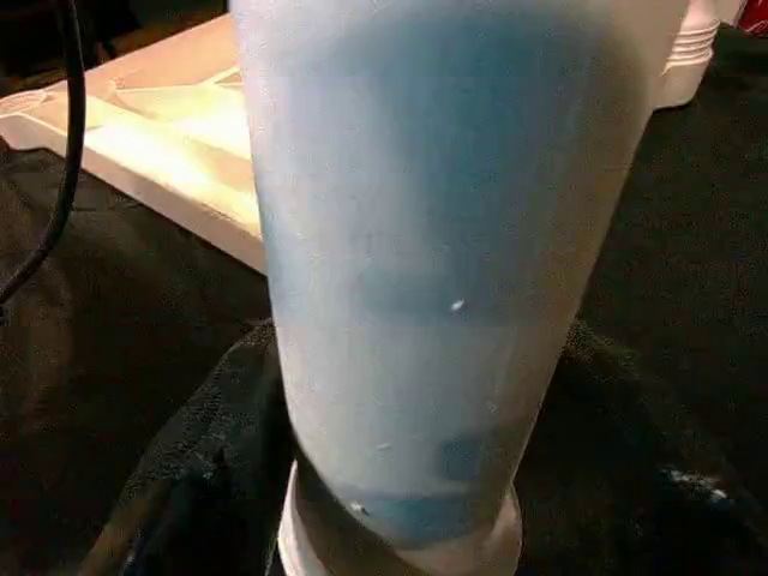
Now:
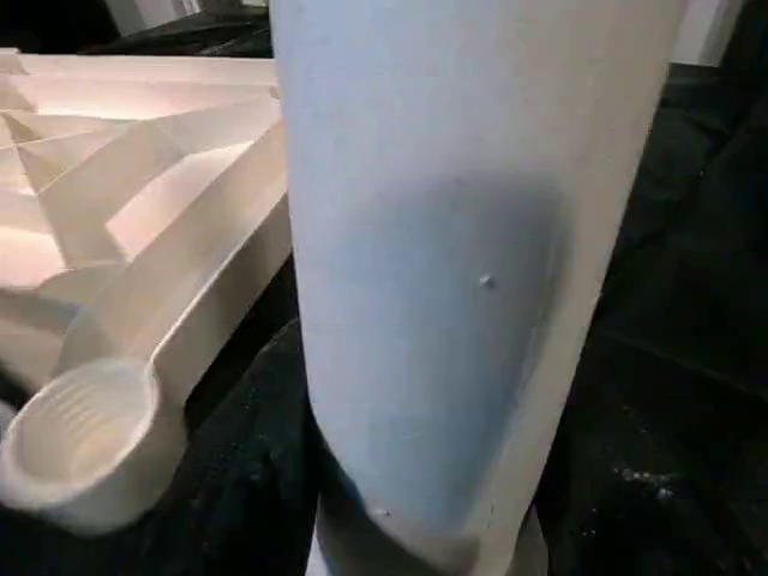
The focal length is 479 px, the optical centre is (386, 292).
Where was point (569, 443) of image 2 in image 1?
on the gripper
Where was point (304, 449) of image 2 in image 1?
on the gripper
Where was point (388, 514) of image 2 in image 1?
moved
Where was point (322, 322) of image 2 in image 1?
moved
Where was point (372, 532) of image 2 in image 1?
on the gripper
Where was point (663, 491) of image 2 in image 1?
on the gripper
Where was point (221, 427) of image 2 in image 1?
on the gripper
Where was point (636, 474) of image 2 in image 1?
on the gripper
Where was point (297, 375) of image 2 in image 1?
on the gripper
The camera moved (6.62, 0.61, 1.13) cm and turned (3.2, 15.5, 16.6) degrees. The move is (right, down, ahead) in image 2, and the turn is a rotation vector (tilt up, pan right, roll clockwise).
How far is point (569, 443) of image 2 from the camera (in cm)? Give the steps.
Same point in image 1: it moves with the camera, so can't triangulate
Estimated depth: about 6.7 cm
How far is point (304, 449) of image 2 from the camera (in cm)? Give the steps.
Same point in image 1: it moves with the camera, so can't triangulate
Estimated depth: about 6.8 cm
